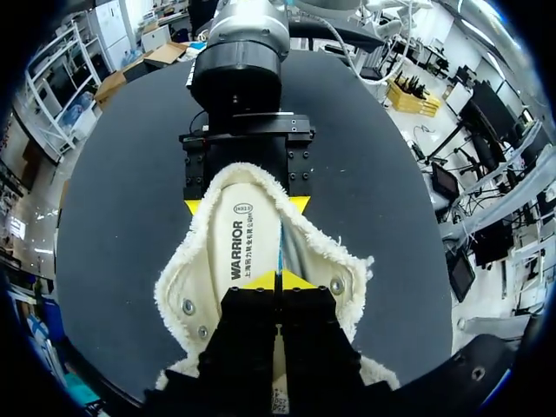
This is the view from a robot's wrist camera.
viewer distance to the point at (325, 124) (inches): 9.8
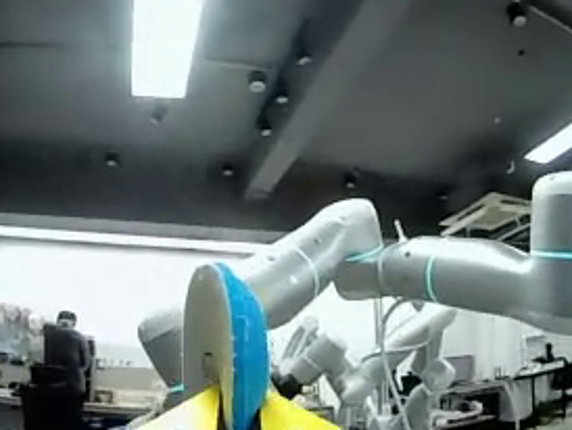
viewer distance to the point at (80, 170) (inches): 175.8
